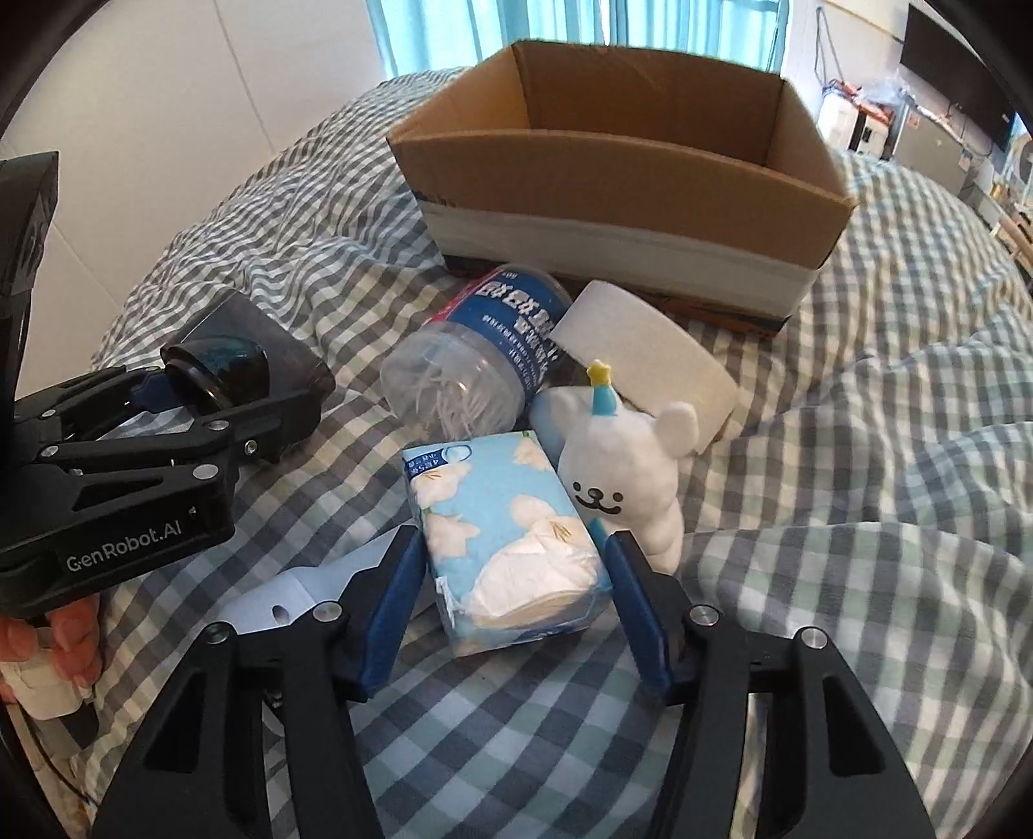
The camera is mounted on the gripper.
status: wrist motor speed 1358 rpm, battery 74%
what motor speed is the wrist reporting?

1358 rpm

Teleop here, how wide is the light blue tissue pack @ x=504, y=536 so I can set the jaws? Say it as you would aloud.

Five centimetres

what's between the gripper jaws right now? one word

Tissues

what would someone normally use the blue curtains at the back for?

covering a window

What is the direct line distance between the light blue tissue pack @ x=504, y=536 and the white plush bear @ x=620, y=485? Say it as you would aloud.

Four centimetres

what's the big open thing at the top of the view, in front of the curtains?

It's an open cardboard box.

